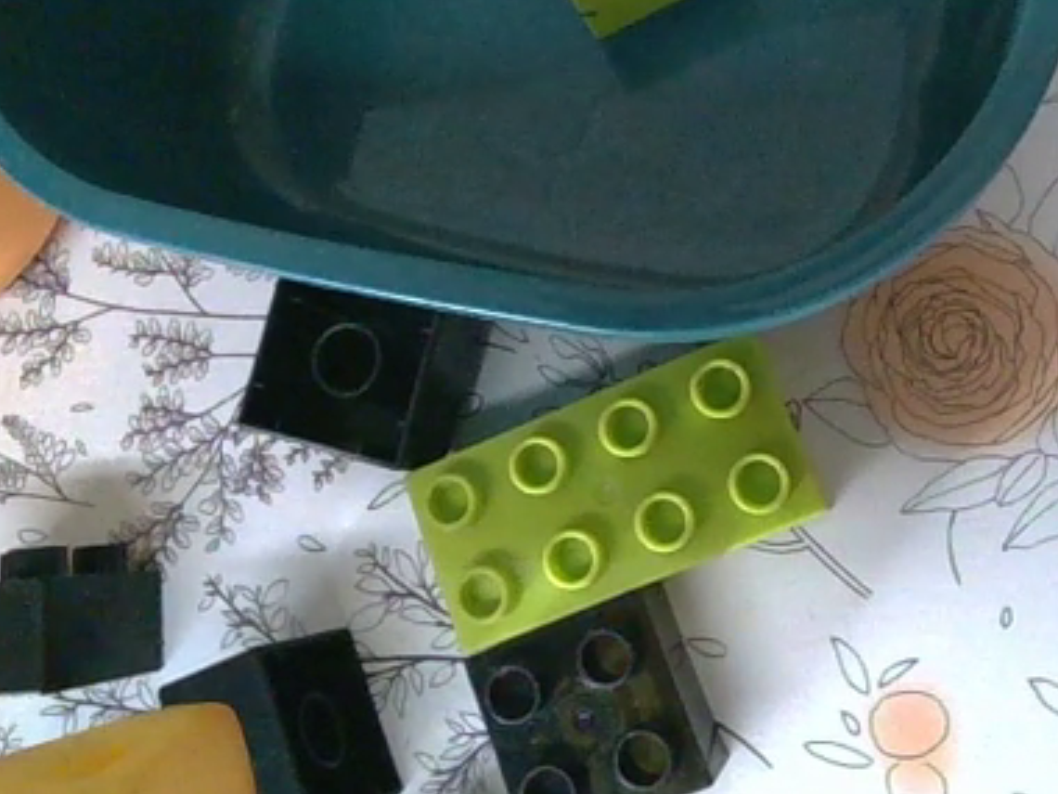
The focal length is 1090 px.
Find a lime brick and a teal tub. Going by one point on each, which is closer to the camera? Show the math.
Lime brick: pixel (619, 491), depth ≈ 17.5 cm
Teal tub: pixel (174, 93), depth ≈ 20.1 cm
Compare the depths: 17.5 < 20.1
Closer: lime brick
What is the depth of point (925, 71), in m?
0.19
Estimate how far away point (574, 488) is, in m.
0.18
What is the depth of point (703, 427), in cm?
17.5
